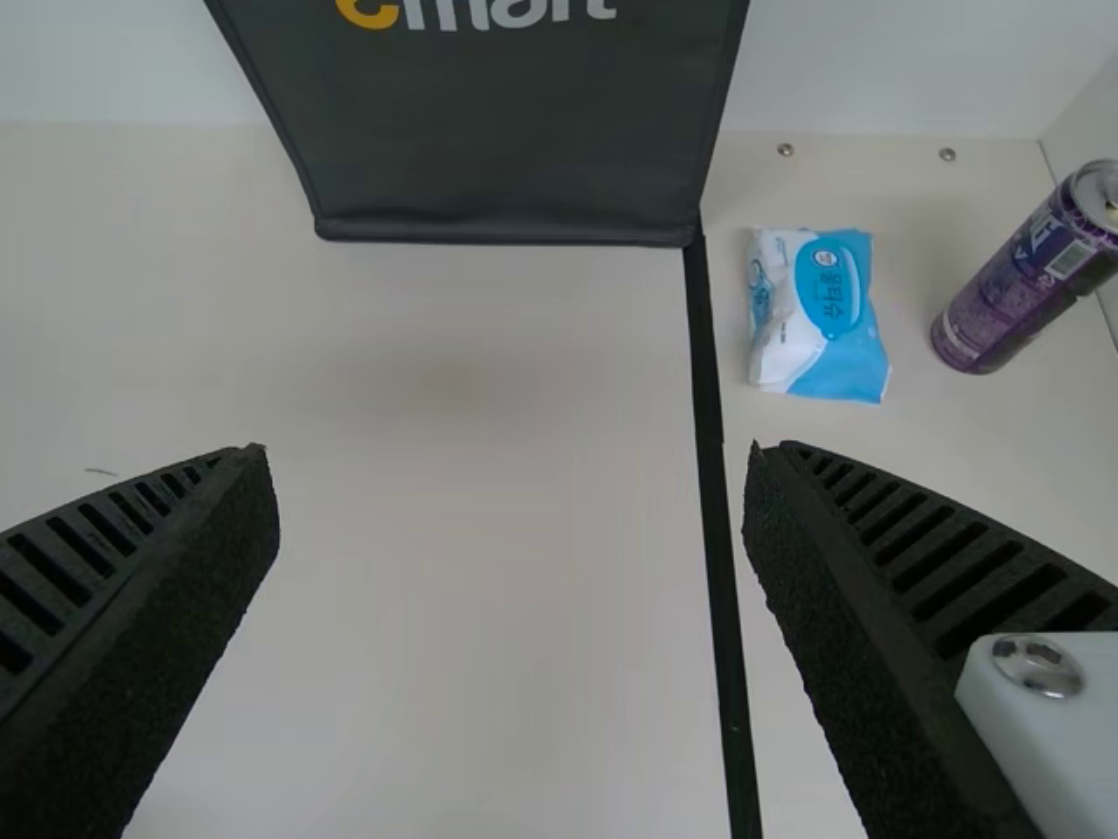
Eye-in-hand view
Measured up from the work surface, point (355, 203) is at 3.1 centimetres.
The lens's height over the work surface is 43.5 centimetres.
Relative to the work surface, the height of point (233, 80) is 4.2 centimetres.
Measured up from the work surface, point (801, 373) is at 3.6 centimetres.
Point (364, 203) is 3.2 centimetres above the work surface.
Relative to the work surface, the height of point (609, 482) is 0.0 centimetres.
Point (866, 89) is 4.5 centimetres above the work surface.
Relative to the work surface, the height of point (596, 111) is 12.0 centimetres.
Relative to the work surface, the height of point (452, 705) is 0.0 centimetres.
